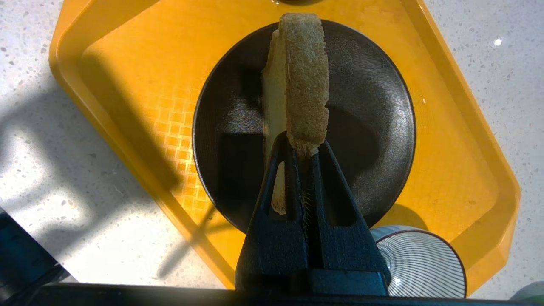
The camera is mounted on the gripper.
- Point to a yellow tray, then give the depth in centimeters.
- <140, 64>, 22 centimeters
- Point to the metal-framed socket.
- I can't find the metal-framed socket in this picture.
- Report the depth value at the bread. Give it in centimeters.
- Estimated at 10 centimeters.
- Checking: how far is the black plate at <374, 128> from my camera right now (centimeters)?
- Roughly 24 centimeters from the viewpoint.
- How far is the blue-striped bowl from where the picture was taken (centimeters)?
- Looks like 26 centimeters.
